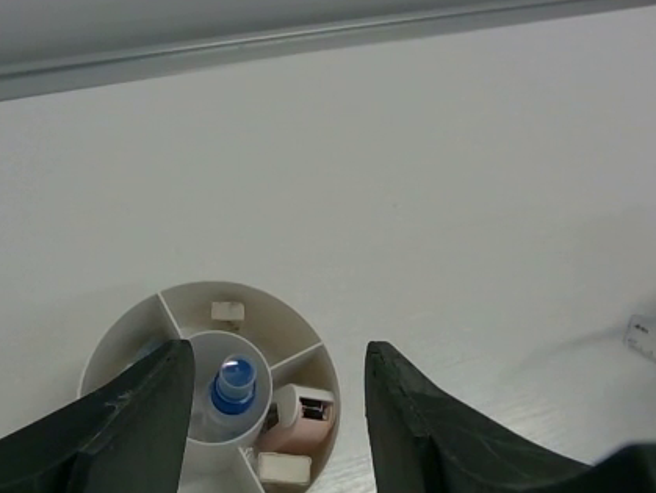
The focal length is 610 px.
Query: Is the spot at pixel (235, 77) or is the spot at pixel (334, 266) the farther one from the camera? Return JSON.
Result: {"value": "spot at pixel (235, 77)"}
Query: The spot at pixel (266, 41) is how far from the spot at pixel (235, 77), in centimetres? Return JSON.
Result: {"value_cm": 7.1}
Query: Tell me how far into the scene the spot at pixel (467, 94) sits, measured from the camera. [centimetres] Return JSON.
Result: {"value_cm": 62.1}
